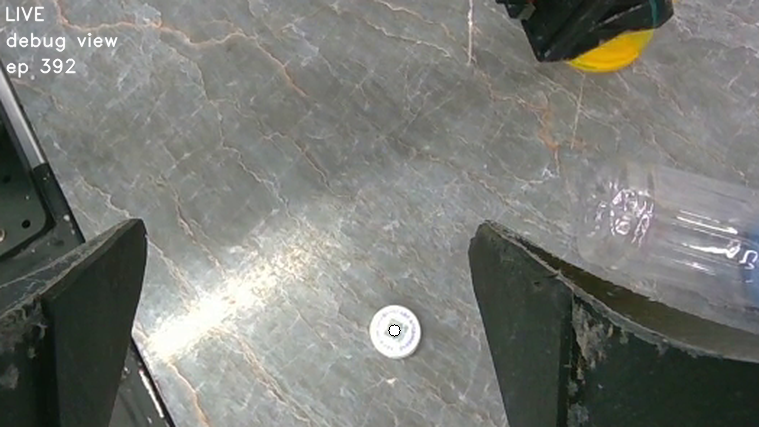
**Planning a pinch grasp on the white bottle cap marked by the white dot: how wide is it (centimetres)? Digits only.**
3.0

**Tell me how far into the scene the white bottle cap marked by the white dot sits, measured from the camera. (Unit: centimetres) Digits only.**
33.3

